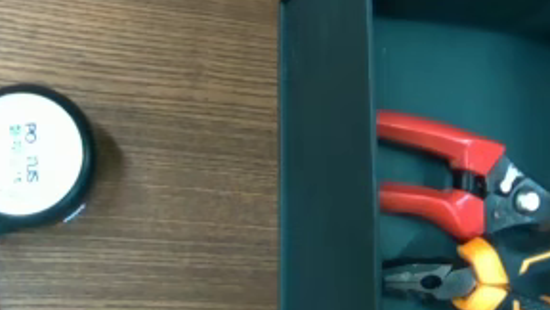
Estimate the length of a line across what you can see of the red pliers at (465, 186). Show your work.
Actual size ≈ 4.7 cm
Endpoints: (450, 232), (481, 138)
Size in pixels = sqrt((481 - 450)^2 + (232 - 138)^2) = 99 px
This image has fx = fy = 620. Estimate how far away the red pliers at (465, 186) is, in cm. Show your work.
Distance = focal length * actual size / size in pixels = 620 * 4.7 / 99 = 29.4 cm
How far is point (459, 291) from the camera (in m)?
0.276
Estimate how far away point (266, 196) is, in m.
0.283
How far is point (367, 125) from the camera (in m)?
0.216
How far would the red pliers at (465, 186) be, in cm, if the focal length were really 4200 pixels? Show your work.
Distance = focal length * actual size / size in pixels = 4200 * 4.7 / 99 = 199.4 cm
